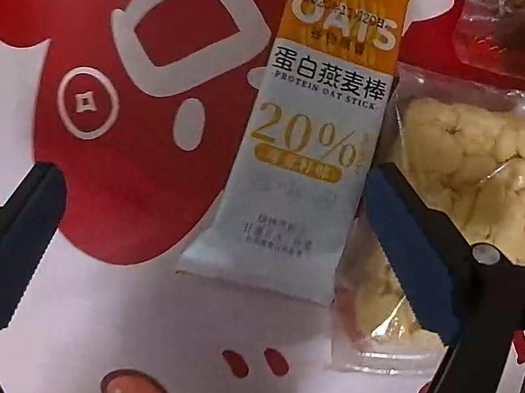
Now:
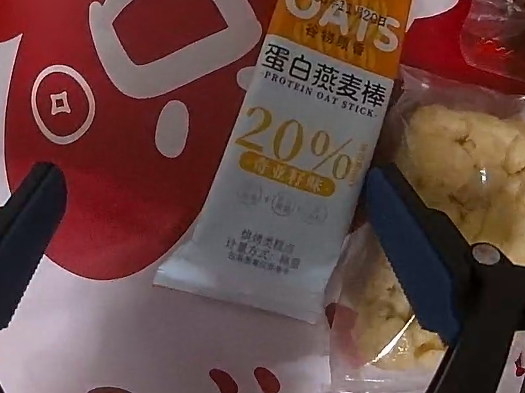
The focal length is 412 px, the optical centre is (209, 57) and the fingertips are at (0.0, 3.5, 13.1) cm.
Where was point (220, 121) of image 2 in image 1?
[234, 116]
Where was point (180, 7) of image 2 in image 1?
[196, 14]
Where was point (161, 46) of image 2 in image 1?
[179, 49]
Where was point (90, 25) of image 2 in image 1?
[113, 31]
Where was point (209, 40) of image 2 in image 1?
[223, 43]
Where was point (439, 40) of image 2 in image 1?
[435, 40]
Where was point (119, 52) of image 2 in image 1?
[140, 55]
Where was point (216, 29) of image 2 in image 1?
[229, 33]
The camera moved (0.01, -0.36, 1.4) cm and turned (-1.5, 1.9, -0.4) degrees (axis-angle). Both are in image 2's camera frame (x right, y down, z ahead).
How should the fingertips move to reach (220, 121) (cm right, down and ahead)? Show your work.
Match in image 1: (234, 116)
Lens distortion: small
Without the rotation = (234, 116) rotated by (1.5, -1.9, 0.4) degrees = (220, 105)
Parallax in y = 105 - 121 = -16 px
Pixels from centre = 105 - 57 = 48 px
Depth = (focal length × move down - pixels from centre × move ahead) / parallax = (412 × (-0.36) - 48 × 1.4) / (-16) = (-148.32 - 67.2) / (-16) = -215.52 / (-16) = 13.5 cm
Right of the camera = (x - centre x) × depth / focal length = (220 - 209) × 13.5 / 412 = 0.4 cm
Down from the camera = (y - centre y) × depth / focal length = (121 - 57) × 13.5 / 412 = 2.1 cm
Offset = (right, down, depth) - fingertips = (0.4, 2.1, 13.5) - (0.0, 3.5, 13.1) = (0.4, -1.4, 0.4) cm
Is that point where the fingertips would close? maybe
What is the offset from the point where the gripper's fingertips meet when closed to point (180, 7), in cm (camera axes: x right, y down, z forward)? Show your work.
Match in image 1: (196, 14)
Lens distortion: small
Without the rotation = (196, 14) rotated by (1.5, -1.9, 0.4) degrees = (183, 3)
Parallax in y = 3 - 7 = -4 px, too small to triangulate
Depth by eye ≈ 15.0 cm
Right of the camera = (x - centre x) × depth / focal length = (180 - 209) × 15.0 / 412 = -1.1 cm
Down from the camera = (y - centre y) × depth / focal length = (7 - 57) × 15.0 / 412 = -1.8 cm
Offset = (right, down, depth) - fingertips = (-1.1, -1.8, 15.0) - (0.0, 3.5, 13.1) = (-1.1, -5.3, 1.9) cm
Is that point where the fingertips would close? no
